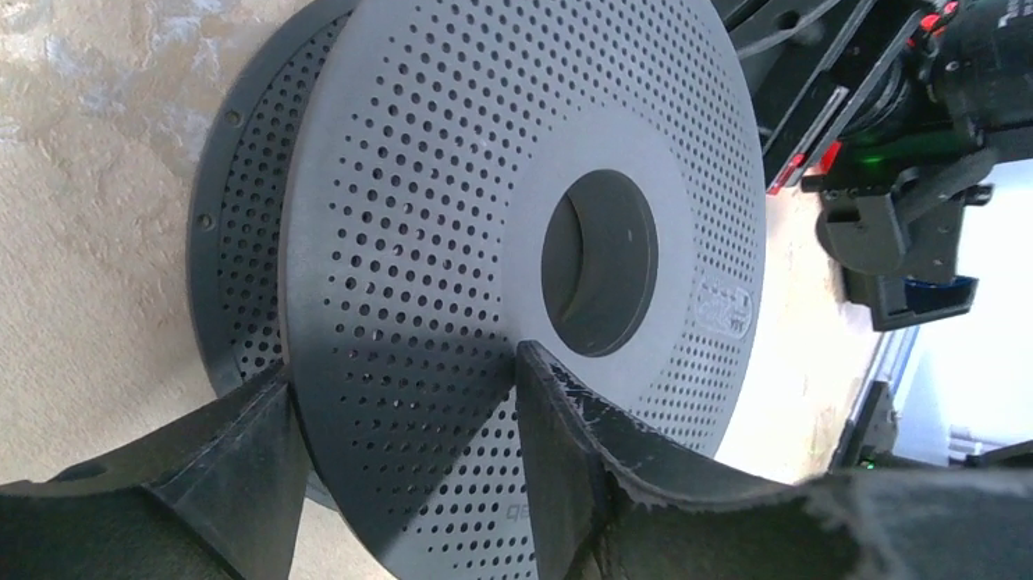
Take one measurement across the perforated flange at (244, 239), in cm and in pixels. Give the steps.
True size ≈ 11.3 cm
Edge pixels: (210, 380), (301, 10)
Apparent size = √((301 − 210)² + (380 − 10)²) = 381 px
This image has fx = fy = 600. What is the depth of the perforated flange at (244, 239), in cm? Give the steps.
Distance = focal length × true size / apparent size = 600 × 11.3 / 381 = 17.8 cm
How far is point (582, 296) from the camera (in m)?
0.188
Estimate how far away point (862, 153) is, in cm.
31.1
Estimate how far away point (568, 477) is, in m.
0.079
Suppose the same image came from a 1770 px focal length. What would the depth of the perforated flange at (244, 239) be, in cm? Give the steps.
Distance = focal length × true size / apparent size = 1770 × 11.3 / 381 = 52.5 cm
